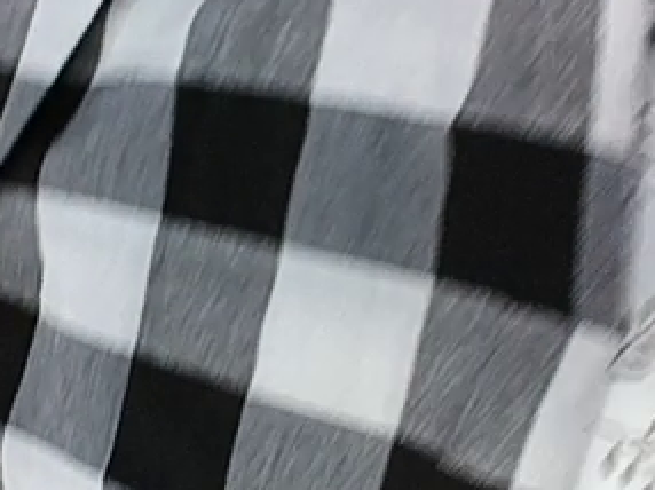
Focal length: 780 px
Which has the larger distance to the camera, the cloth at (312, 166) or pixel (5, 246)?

pixel (5, 246)

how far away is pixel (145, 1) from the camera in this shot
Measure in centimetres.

21.7 centimetres

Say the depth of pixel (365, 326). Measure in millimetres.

191 millimetres

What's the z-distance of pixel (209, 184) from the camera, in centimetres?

20.7 centimetres

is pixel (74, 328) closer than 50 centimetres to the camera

yep

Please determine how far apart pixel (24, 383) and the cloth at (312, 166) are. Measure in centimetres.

11.5 centimetres

